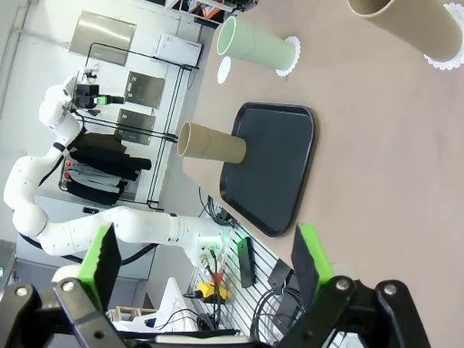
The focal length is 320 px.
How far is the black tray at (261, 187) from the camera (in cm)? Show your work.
True size: about 26.3 cm
Edge pixels: (251, 222), (282, 105)
Size in the image = sqrt((282 - 251)^2 + (222 - 105)^2) = 121 px
Depth = focal length * true size / size in the image = 320 * 26.3 / 121 = 69.6 cm
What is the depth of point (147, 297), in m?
4.448
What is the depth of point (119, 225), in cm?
96.6
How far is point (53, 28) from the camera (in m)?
4.159
